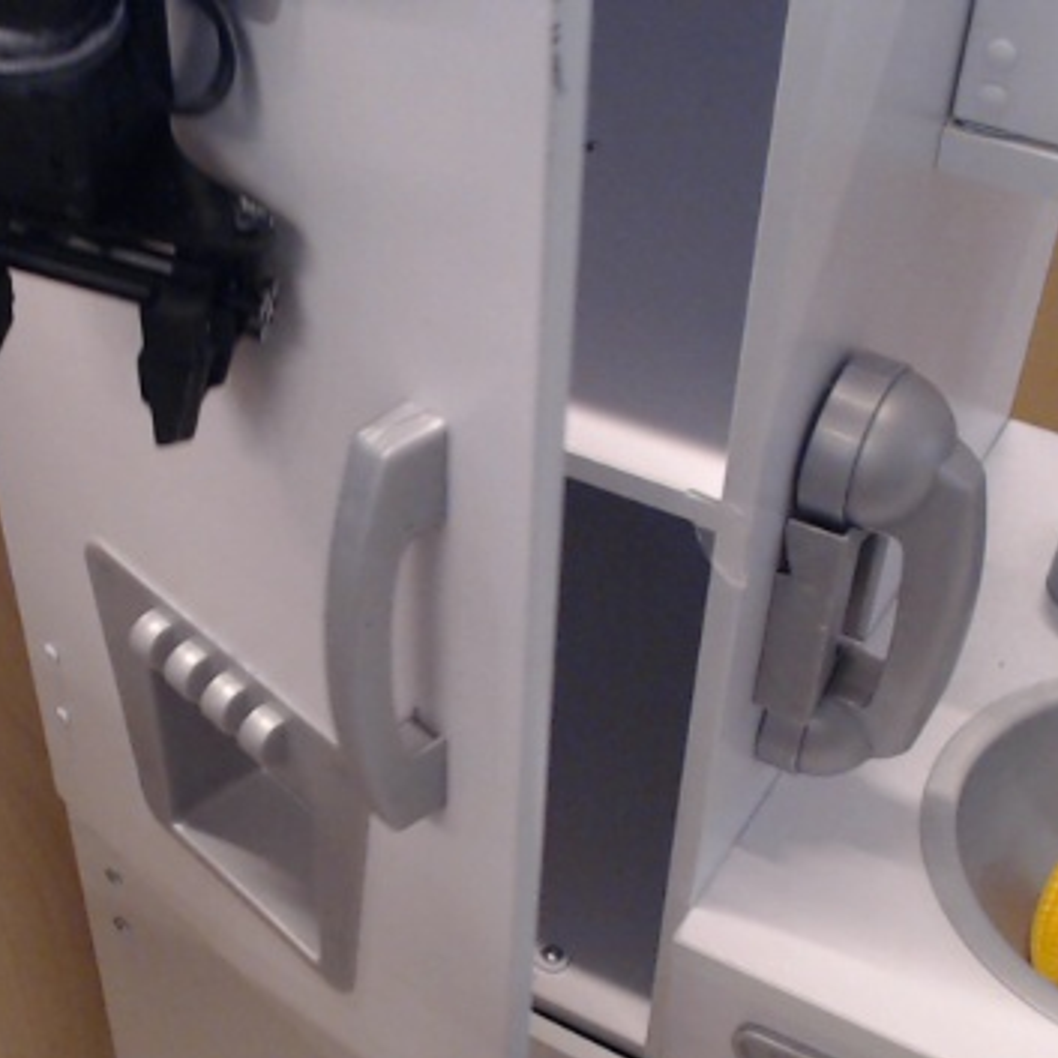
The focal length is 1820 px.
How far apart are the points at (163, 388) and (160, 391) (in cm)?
0.2
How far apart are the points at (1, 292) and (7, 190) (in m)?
0.063
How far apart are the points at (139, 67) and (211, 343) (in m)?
0.062
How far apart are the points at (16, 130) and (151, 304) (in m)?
0.049
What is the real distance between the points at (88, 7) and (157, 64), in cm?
4.3
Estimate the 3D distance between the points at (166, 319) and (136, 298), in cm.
1.7
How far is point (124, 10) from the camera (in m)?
0.368
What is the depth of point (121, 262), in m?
0.418
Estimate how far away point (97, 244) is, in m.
0.421
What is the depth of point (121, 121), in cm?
39.5
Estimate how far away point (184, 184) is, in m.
0.406
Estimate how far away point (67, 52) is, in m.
0.360
